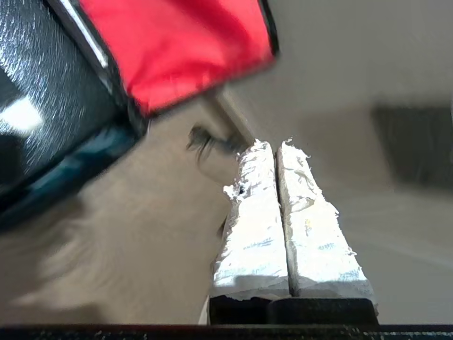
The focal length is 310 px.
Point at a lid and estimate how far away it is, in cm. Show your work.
Location: (175, 47)
Edge pixels: (113, 57), (273, 57)
Apparent size = 273 - 113 = 160 px
Real size: about 19.0 cm
Depth = focal length * real size / apparent size = 310 * 19.0 / 160 = 36.8 cm
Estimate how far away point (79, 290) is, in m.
0.482
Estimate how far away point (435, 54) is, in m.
0.313
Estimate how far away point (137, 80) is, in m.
0.359
